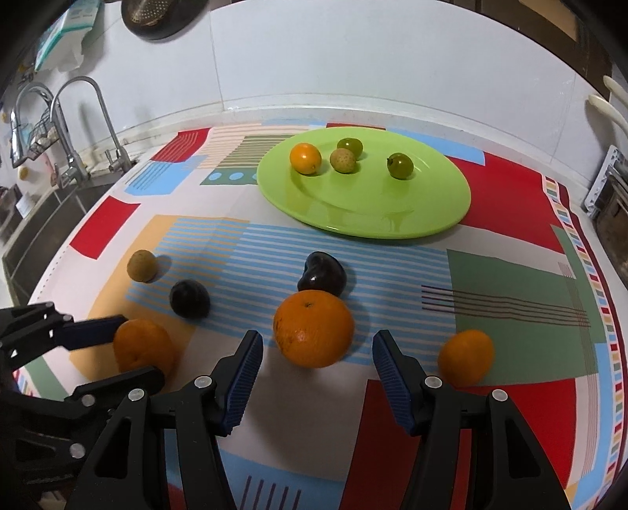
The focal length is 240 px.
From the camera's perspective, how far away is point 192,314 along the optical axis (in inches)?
5.28

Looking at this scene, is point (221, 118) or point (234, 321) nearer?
point (234, 321)

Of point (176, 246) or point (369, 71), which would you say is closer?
point (176, 246)

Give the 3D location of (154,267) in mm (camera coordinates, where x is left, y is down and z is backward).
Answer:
(128, -2, -159)

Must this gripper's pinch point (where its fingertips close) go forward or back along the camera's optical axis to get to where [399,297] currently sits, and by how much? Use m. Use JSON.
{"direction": "forward", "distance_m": 0.021}

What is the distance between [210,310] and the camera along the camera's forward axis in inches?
5.80

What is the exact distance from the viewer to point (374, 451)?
95 millimetres

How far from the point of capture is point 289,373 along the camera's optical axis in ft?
0.404

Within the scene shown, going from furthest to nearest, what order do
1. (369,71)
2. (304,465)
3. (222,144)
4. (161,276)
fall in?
(222,144), (369,71), (161,276), (304,465)

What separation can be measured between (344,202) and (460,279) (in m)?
0.115

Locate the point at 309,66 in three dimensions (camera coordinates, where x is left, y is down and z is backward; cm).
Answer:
(1.2, -29.0, -25.5)

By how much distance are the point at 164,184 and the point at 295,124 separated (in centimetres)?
20.4

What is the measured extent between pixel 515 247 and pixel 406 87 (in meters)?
0.255

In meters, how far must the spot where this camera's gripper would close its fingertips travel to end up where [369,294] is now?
0.045

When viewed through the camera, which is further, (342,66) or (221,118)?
(221,118)

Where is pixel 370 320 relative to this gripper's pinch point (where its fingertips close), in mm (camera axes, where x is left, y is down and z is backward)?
(-31, -6, -12)

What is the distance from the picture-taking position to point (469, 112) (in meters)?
0.245

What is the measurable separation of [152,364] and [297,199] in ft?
0.523

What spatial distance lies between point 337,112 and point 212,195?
8.44 inches

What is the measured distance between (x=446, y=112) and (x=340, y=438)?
394 millimetres

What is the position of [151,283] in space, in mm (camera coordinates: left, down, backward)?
(134, 11, -162)

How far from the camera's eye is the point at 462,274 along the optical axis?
0.522 feet

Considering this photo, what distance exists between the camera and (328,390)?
4.60 inches

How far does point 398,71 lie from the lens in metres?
0.235

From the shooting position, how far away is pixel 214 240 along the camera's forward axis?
187 mm

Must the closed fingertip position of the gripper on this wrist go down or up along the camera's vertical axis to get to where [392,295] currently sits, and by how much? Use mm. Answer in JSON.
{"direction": "up", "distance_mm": 20}

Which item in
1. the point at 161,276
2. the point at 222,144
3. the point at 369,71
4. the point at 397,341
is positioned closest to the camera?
the point at 397,341
